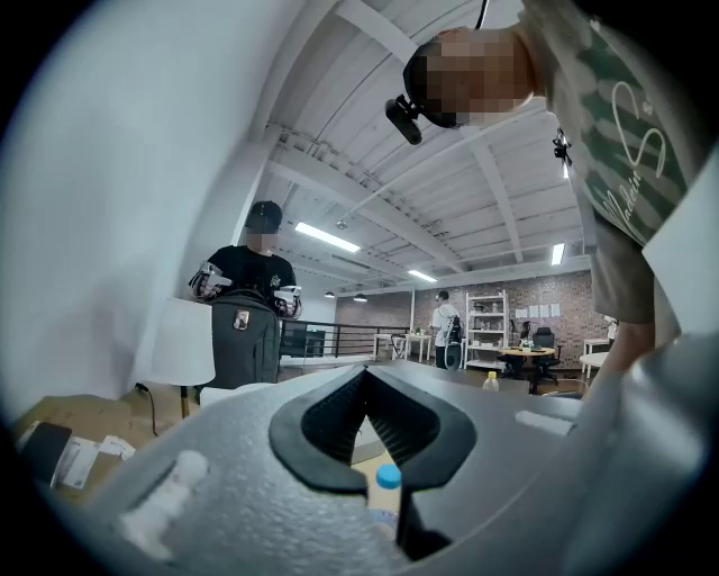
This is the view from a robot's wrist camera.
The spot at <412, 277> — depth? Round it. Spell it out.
Five hundred two centimetres.
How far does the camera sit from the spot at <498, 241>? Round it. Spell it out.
Three hundred fifteen centimetres.
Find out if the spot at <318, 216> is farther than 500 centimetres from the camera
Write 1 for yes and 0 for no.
0
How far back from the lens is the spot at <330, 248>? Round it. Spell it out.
Four hundred twenty-three centimetres.
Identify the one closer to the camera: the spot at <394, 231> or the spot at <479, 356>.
The spot at <394, 231>.
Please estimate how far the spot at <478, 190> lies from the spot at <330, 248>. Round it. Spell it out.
Three hundred thirty-six centimetres.
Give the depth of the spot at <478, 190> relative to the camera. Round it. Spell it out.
One hundred ninety-nine centimetres.
